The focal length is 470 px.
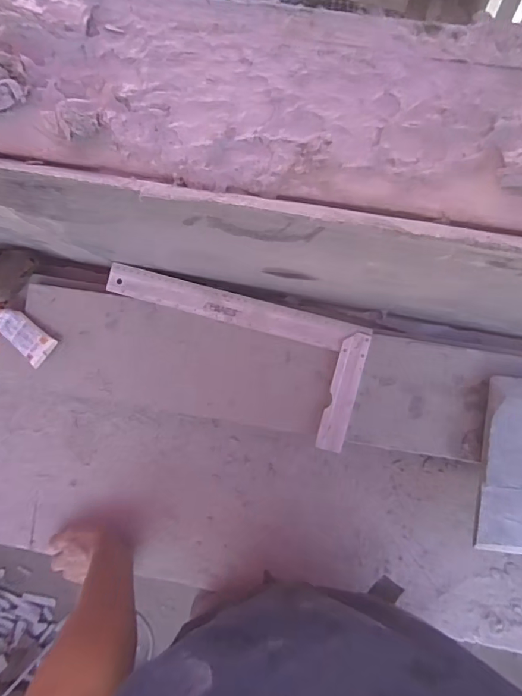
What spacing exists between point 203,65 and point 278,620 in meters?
0.43

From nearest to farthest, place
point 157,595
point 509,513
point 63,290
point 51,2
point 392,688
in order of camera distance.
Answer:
1. point 392,688
2. point 51,2
3. point 509,513
4. point 63,290
5. point 157,595

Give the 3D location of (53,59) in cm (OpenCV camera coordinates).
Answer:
(-14.4, -20.0, 31.9)

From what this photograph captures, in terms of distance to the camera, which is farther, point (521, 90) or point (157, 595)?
point (157, 595)

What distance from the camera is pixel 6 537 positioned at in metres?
0.73

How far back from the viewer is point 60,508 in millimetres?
726

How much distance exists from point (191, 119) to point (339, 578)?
25.01 inches

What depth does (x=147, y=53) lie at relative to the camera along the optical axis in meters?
0.32

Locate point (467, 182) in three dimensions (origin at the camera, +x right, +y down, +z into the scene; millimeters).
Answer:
(135, -109, 302)

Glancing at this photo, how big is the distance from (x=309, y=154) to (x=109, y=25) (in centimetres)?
16.6

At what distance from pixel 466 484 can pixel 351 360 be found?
27.4cm

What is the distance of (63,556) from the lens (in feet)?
2.27

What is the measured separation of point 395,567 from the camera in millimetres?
686

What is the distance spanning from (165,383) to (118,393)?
2.81 inches

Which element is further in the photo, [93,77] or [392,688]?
[93,77]

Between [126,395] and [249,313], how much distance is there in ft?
0.75

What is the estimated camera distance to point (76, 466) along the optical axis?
727mm

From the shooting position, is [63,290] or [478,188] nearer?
[478,188]

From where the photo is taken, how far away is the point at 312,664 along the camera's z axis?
0.31m

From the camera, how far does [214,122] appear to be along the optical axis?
0.31 metres

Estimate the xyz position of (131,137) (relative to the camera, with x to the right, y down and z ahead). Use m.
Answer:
(-0.089, -0.144, 0.316)

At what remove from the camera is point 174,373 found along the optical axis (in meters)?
0.67

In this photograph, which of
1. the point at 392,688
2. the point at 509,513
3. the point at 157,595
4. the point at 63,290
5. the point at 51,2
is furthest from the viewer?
the point at 157,595
